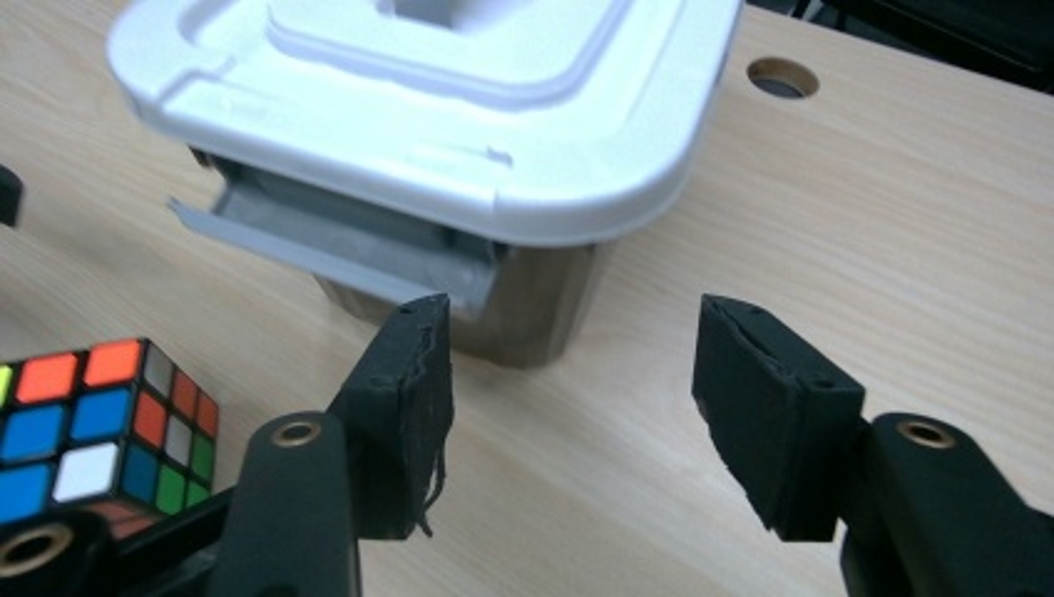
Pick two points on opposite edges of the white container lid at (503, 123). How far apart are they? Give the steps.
True size ≈ 14.4 cm
Edge pixels: (147, 123), (702, 123)
Size in pixels = 702 − 147 = 555 px
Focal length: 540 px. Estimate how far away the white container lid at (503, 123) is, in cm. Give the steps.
Depth = focal length × true size / size in pixels = 540 × 14.4 / 555 = 14.0 cm
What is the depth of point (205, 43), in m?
0.156
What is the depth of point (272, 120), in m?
0.133
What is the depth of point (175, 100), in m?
0.138
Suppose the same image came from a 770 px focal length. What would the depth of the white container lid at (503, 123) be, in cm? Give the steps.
Depth = focal length × true size / size in pixels = 770 × 14.4 / 555 = 20.0 cm
